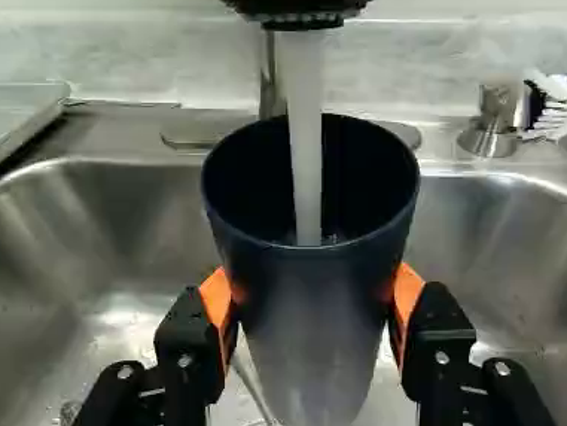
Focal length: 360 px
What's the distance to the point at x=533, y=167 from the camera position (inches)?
11.9
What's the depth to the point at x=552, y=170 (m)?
0.296
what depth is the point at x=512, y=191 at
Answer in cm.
30.0
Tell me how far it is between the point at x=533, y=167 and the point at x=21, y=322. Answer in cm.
50.8
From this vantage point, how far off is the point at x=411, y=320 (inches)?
5.2
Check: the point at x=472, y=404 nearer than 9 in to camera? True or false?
true
